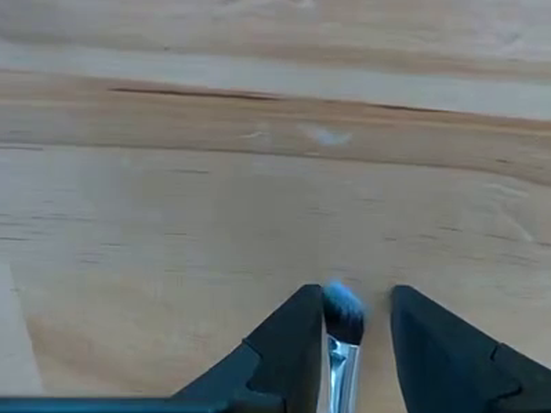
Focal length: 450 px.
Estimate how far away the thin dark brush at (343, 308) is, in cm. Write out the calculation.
Actual span ≈ 1.4 cm
Endpoints: (343, 286), (343, 341)
Apparent span = 341 − 286 = 55 px
Distance from the camera = focal length × actual span / apparent span = 450 × 1.4 / 55 = 11.5 cm
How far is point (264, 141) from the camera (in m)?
0.095
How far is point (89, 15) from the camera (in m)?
0.086
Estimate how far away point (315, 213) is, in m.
0.101
